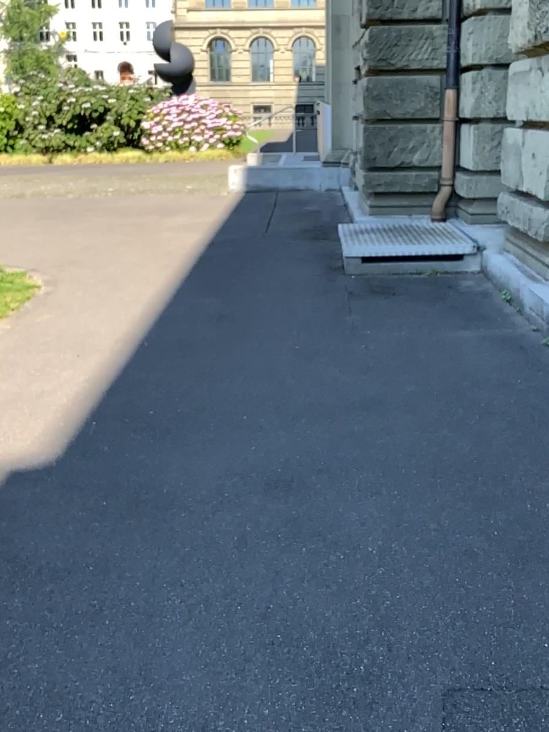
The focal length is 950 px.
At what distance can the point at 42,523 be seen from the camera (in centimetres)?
343

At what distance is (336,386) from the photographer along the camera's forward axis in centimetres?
476

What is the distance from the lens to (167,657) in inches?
104

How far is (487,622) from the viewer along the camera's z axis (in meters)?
2.76

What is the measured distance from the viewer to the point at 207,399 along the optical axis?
465cm

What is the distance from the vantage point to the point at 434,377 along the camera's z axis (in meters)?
4.83

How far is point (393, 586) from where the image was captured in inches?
116

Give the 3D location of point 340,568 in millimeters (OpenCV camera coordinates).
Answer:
(211, 638, 3073)

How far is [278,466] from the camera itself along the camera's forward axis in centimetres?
387

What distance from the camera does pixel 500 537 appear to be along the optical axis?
10.6 ft

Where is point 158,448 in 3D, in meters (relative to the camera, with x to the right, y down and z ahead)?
(-0.49, 0.35, 4.09)

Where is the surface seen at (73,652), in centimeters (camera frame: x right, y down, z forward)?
(-54, 77, 266)
